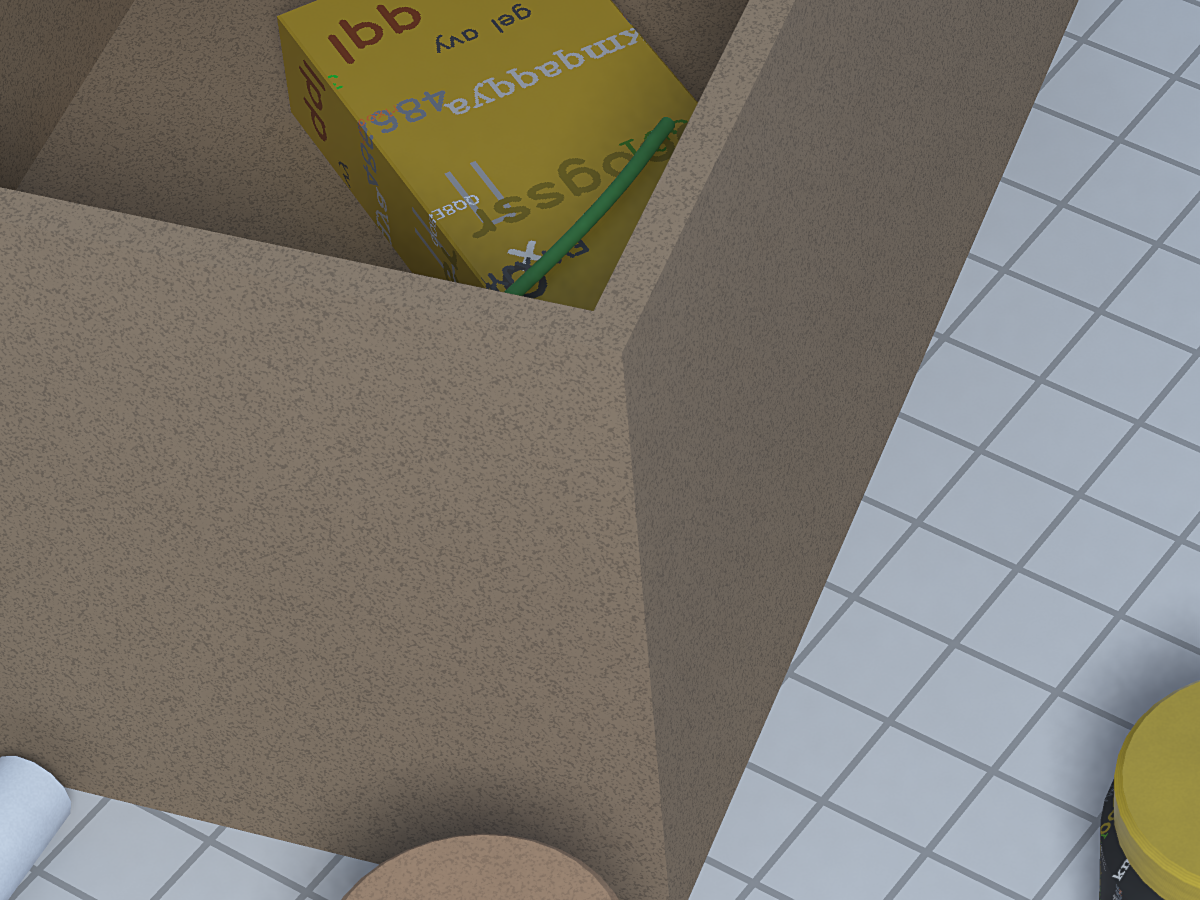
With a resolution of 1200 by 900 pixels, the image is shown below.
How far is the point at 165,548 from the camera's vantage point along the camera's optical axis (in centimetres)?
125.7

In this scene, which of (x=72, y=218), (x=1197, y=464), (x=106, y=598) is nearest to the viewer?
(x=72, y=218)

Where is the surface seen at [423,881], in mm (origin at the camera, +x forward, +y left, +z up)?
(1132, 41, -100)

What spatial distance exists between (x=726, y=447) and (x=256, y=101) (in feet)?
1.101

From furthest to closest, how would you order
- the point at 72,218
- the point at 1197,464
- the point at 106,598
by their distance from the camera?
1. the point at 1197,464
2. the point at 106,598
3. the point at 72,218

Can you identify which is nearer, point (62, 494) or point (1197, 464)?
point (62, 494)

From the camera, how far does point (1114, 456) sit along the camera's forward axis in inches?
55.57

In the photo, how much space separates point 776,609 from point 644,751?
0.101 meters

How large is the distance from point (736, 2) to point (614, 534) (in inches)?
15.71

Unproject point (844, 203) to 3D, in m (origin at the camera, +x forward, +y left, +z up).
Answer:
(1.315, -0.065, 0.066)

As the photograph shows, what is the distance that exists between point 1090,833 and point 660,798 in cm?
13.0

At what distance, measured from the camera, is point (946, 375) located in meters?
1.438

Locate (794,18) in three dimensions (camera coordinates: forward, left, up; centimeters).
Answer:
(122.7, -4.9, 10.8)

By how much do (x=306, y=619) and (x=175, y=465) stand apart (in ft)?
0.187

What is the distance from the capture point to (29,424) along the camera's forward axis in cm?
124.0

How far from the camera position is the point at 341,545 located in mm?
1231

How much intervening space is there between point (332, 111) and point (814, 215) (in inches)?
9.68

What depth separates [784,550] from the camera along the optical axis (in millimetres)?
1331

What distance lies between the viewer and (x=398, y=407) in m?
1.185

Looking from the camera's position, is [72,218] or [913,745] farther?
[913,745]

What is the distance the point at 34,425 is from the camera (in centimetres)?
124.0

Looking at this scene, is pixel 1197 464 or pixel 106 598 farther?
pixel 1197 464

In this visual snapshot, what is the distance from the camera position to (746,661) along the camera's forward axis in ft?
4.319
